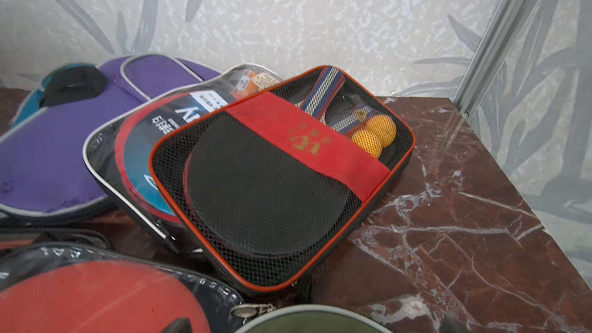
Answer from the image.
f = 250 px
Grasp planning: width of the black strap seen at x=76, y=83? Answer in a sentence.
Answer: I'd estimate 4 cm.
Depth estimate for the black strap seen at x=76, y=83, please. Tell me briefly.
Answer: Depth: 28 cm.
